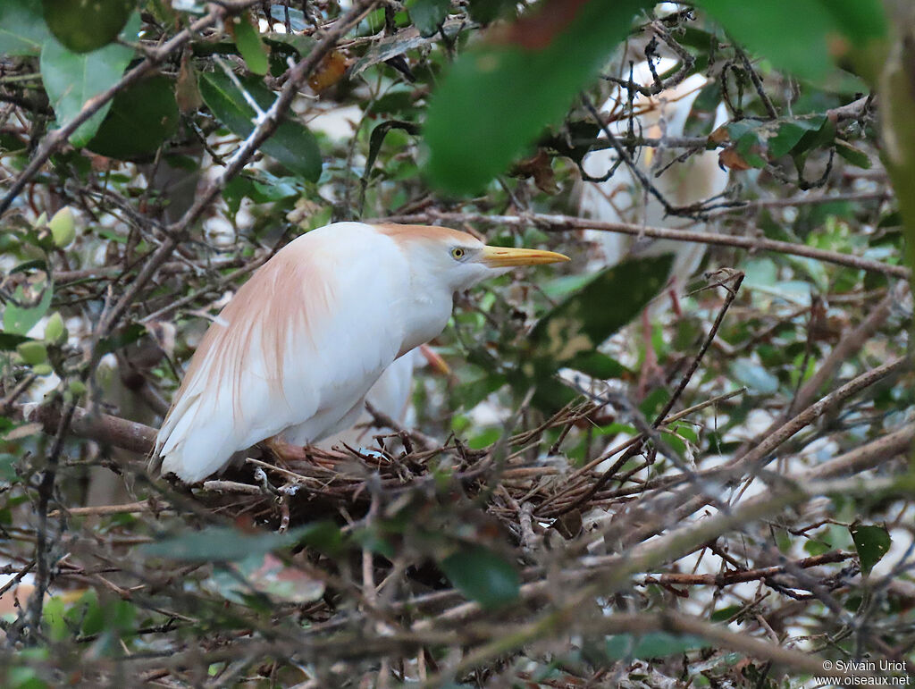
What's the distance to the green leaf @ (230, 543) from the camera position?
66.1 cm
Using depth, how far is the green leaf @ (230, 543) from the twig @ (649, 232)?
46.9 cm
